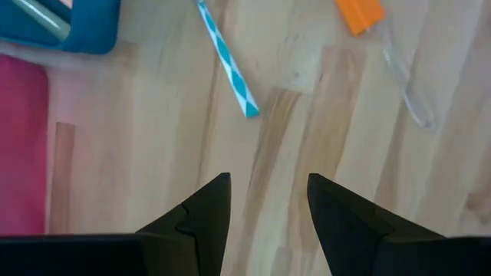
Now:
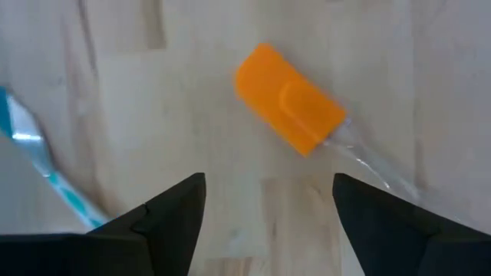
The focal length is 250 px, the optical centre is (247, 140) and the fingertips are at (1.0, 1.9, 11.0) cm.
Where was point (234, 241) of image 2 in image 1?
[294, 80]
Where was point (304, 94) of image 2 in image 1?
out of view
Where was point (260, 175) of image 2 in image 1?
[323, 41]
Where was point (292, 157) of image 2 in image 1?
[346, 35]
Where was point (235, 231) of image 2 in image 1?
[297, 73]
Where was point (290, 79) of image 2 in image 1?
out of view
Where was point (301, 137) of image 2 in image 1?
[357, 20]
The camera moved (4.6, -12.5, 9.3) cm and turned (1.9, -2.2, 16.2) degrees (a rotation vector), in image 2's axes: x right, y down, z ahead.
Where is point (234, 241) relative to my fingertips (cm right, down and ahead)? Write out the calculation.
Match in image 1: (294, 80)
Lens distortion: small
Without the rotation = (294, 80) rotated by (-1.9, 2.2, -16.2) degrees = (286, 76)
Shift in y = 76 - 241 = -165 px
Pixels from centre = 76 - 140 = -64 px
Depth = (focal length * move down - pixels from centre * move ahead) / shift = (250 * (-12.5) - (-64) * 9.3) / (-165) = (-3125 - (-595.2)) / (-165) = -2529.8 / (-165) = 15.3 cm
Right of the camera = (x - centre x) * depth / focal length = (234 - 247) * 15.3 / 250 = -0.8 cm
Down from the camera = (y - centre y) * depth / focal length = (241 - 140) * 15.3 / 250 = 6.2 cm
Offset = (right, down, depth) - fingertips = (-0.8, 6.2, 15.3) - (1.0, 1.9, 11.0) = (-1.8, 4.3, 4.3) cm
Between the fingers? no
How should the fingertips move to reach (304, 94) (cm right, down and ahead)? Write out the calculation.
Match in image 1: out of view, so can't triangulate
Depth by eye ~ 12.9 cm
Right of the camera = (x - centre x) * depth / focal length = (304 - 247) * 12.9 / 250 = 2.9 cm
Down from the camera = (y - centre y) * depth / focal length = (94 - 140) * 12.9 / 250 = -2.4 cm
Offset = (right, down, depth) - fingertips = (2.9, -2.4, 12.9) - (1.0, 1.9, 11.0) = (1.9, -4.3, 1.9) cm
Between the fingers? no
